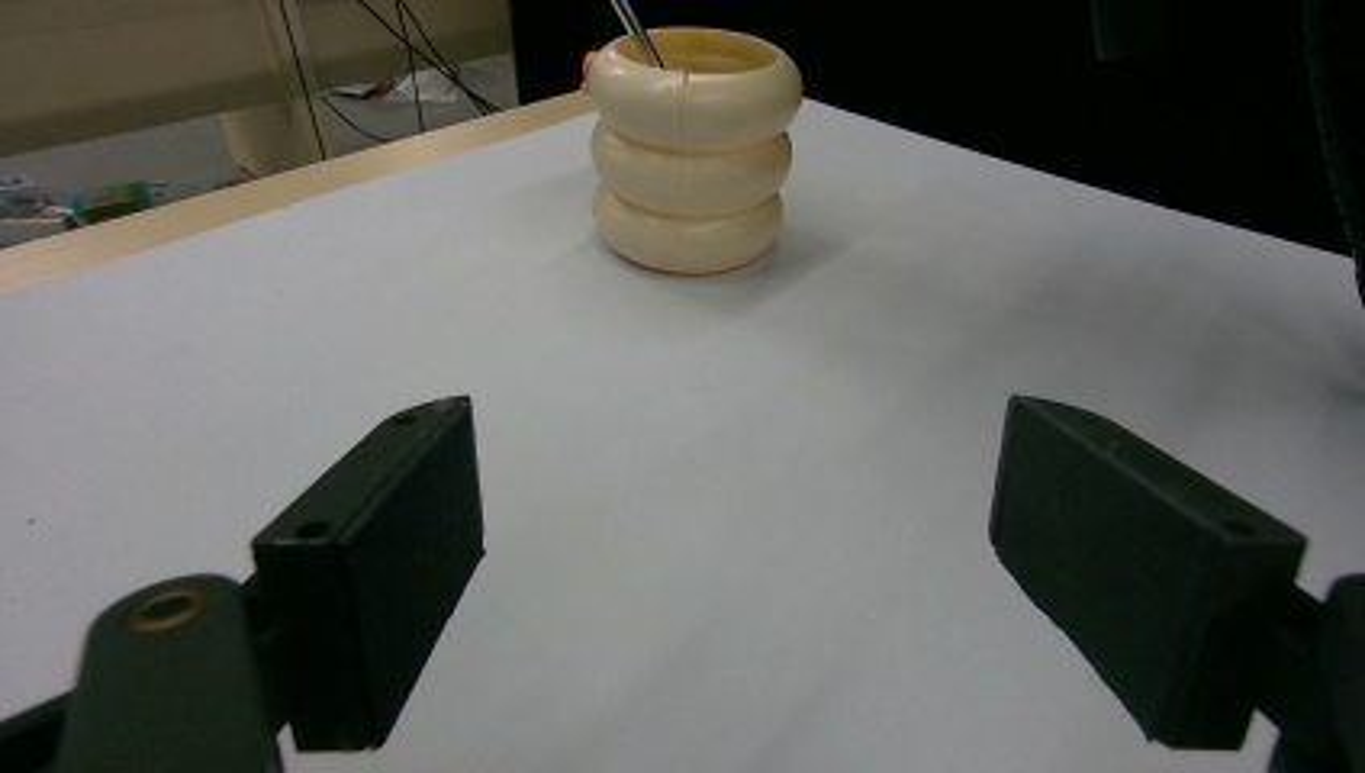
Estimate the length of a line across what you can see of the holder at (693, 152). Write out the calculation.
True size: about 9.5 cm
Opposite edges: (593, 151), (790, 151)
Size in pixels = 790 - 593 = 197 px
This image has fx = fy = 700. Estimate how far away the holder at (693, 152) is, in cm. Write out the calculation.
Distance from the camera = focal length * true size / size in pixels = 700 * 9.5 / 197 = 33.8 cm
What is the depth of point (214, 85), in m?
1.42
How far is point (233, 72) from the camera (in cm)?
141.8
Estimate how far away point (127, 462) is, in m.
0.25
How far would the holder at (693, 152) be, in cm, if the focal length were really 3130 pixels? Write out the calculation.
Distance from the camera = focal length * true size / size in pixels = 3130 * 9.5 / 197 = 150.9 cm
